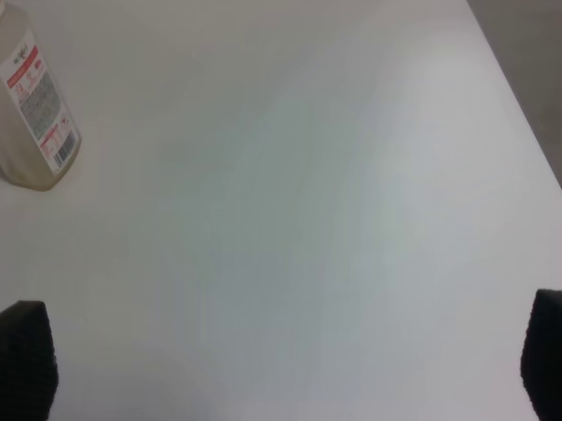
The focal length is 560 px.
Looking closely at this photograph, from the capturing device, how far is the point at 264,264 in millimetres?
386

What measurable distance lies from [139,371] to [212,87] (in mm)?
261

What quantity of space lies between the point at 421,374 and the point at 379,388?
2.7 cm

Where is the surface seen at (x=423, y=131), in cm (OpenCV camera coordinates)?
(11.7, -6.5, 46.3)

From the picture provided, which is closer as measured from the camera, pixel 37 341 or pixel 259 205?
pixel 37 341

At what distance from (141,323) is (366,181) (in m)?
0.196

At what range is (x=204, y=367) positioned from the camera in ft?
1.121

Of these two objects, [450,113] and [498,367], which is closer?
[498,367]

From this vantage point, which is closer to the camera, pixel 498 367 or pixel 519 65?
pixel 498 367

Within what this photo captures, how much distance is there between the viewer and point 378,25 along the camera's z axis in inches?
21.69

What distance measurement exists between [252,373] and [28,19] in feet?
0.854

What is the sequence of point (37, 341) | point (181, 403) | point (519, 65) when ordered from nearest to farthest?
point (37, 341), point (181, 403), point (519, 65)

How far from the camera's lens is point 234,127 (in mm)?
467

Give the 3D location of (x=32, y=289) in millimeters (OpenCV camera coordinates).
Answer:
(-165, 52, 375)

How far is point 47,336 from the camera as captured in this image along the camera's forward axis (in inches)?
4.59

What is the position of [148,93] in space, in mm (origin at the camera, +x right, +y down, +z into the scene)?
(-116, -102, 492)

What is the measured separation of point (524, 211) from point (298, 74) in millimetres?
224

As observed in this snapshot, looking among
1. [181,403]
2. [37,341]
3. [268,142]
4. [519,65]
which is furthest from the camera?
[519,65]

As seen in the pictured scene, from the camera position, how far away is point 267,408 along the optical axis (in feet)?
1.072

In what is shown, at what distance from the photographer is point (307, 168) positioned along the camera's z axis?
1.442ft

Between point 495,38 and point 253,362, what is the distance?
75.9cm

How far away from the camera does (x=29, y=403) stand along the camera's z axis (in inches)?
4.19

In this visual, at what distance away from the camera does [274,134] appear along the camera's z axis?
46.2cm
